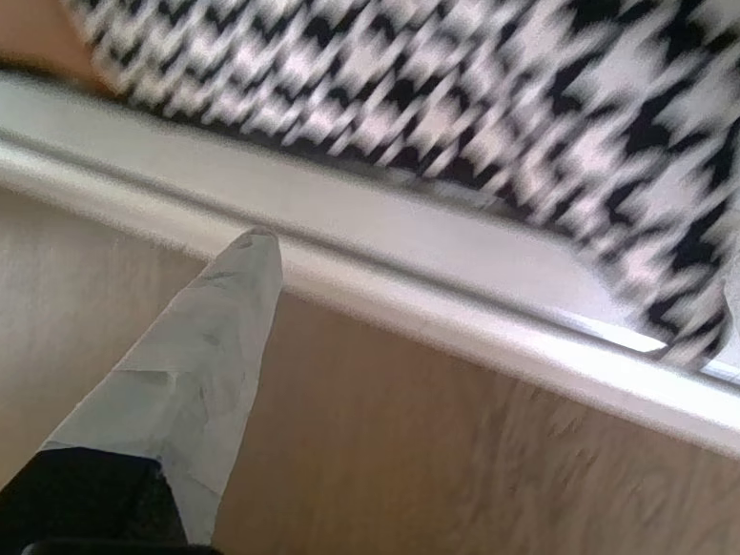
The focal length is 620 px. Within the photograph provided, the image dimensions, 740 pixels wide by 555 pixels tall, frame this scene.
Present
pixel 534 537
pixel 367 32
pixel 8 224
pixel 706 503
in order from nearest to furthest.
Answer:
pixel 367 32 → pixel 706 503 → pixel 534 537 → pixel 8 224

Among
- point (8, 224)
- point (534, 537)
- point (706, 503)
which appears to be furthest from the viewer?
point (8, 224)

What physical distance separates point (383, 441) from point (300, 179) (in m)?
0.182

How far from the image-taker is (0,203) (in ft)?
1.723

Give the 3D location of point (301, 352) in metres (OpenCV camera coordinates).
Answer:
(-0.044, 0.050, 0.417)

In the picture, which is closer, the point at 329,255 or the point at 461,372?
the point at 329,255

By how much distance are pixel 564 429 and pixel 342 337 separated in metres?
0.149

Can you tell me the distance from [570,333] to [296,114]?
0.499ft

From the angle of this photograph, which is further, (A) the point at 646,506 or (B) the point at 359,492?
(B) the point at 359,492

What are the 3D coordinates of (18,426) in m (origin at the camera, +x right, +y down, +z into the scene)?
(-0.297, 0.128, 0.561)

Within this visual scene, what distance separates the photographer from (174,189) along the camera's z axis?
355mm

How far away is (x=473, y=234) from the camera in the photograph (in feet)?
0.911

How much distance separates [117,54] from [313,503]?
319mm

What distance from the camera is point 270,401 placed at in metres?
0.436

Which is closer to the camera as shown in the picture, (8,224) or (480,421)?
(480,421)

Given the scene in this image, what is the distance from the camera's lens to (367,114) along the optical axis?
0.181 m

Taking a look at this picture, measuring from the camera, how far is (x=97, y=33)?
0.719 ft

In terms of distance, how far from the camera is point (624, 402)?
0.267 meters

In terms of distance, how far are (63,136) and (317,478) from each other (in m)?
0.265

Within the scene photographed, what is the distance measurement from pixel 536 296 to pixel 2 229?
1.476ft

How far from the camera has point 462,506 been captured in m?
0.382

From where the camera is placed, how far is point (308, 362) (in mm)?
417

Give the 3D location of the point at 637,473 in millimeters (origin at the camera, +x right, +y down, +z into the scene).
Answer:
(150, 110, 327)
